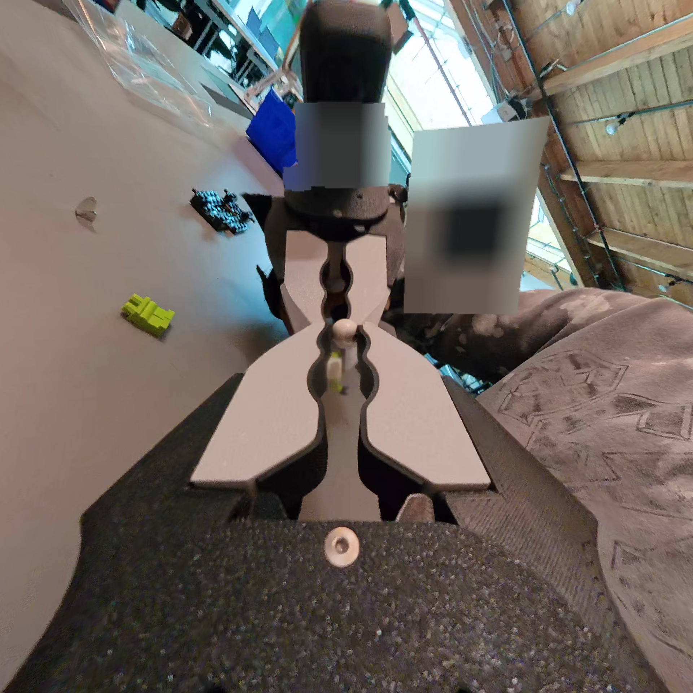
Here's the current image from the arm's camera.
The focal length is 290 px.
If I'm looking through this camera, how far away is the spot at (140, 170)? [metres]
approximately 0.234 m
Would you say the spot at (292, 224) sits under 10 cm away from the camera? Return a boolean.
false
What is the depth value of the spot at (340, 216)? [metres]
approximately 0.189 m
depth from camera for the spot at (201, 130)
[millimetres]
approximately 404 mm
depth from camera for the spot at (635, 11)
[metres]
approximately 2.541 m
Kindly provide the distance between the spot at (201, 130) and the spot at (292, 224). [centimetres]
approximately 35.0 cm
